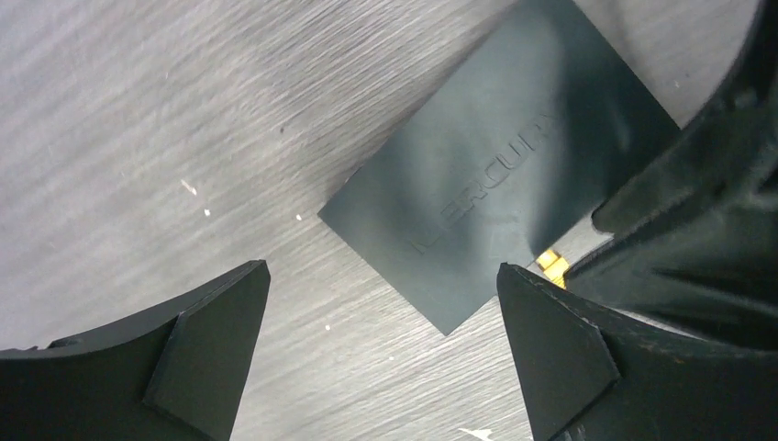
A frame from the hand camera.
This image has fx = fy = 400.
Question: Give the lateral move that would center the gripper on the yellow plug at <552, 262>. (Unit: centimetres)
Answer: 9.6 to the right

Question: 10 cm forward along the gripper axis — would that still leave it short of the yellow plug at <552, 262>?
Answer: No.

